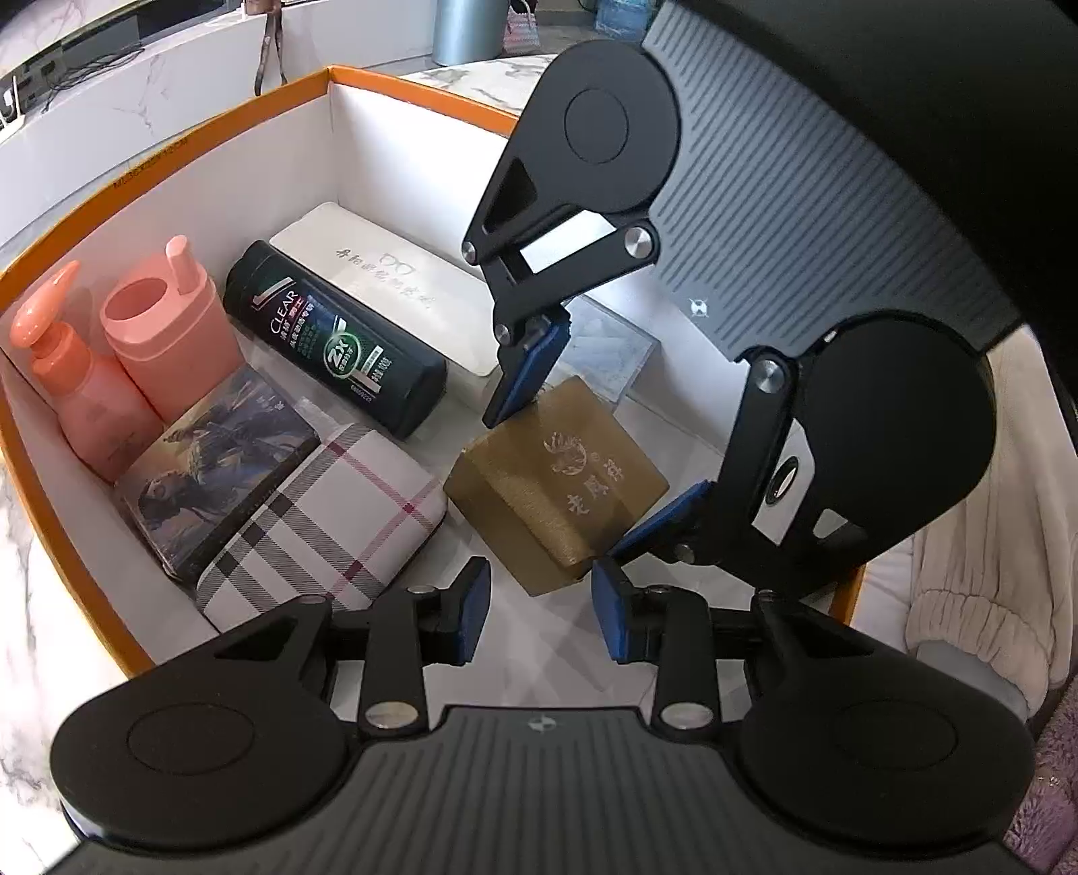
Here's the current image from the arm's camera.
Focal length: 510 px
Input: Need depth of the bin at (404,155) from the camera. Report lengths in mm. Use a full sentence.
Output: Looking through the camera, the bin at (404,155) is about 214mm away.
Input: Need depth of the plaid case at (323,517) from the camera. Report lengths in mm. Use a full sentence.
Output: Looking through the camera, the plaid case at (323,517) is about 180mm away.
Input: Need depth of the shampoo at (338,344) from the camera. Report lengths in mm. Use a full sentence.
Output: Looking through the camera, the shampoo at (338,344) is about 206mm away.
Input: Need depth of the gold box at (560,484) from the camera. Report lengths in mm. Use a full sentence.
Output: Looking through the camera, the gold box at (560,484) is about 182mm away.
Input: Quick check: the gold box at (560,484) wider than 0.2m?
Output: no
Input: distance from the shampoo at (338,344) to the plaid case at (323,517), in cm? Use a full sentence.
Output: As the crow flies, the shampoo at (338,344) to the plaid case at (323,517) is 7.6cm.
